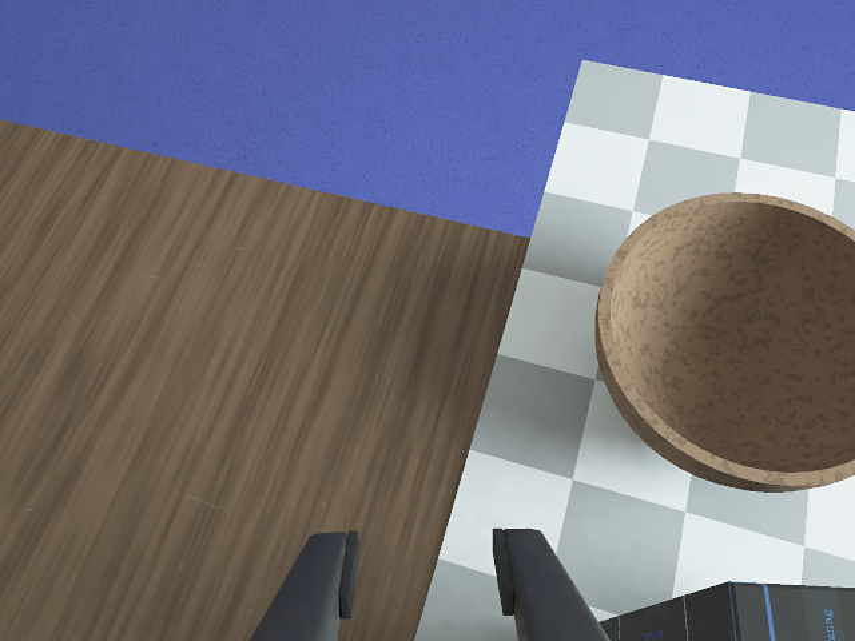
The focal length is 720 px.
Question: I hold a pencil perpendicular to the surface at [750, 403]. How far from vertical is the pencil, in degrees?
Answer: 1

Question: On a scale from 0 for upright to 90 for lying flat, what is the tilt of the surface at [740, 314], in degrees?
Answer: 48

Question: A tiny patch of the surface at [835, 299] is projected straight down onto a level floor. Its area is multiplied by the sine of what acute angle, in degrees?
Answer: 23

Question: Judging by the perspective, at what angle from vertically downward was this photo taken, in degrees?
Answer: 26

